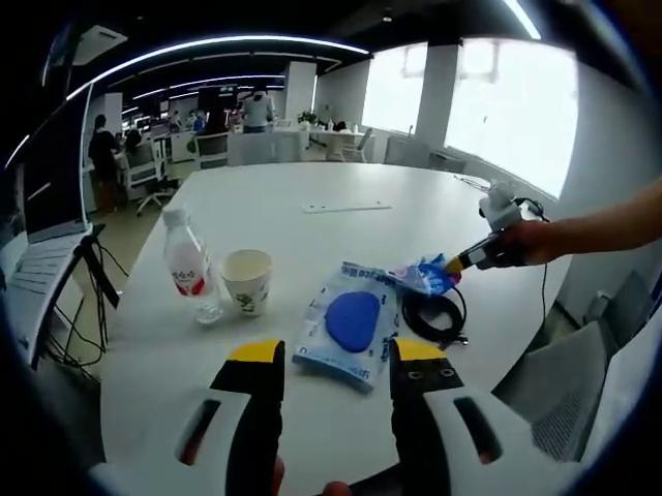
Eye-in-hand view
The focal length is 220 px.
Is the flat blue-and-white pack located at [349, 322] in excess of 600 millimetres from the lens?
No
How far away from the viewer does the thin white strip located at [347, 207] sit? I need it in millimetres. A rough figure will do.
655 millimetres
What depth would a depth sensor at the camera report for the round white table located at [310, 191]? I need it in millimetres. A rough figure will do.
738 millimetres
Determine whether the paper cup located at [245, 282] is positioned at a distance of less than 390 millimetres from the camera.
Yes
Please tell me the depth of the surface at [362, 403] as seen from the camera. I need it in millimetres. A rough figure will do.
206 millimetres
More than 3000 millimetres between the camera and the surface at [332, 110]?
Yes
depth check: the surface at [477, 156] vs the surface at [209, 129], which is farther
The surface at [477, 156]
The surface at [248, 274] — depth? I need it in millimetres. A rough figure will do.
298 millimetres
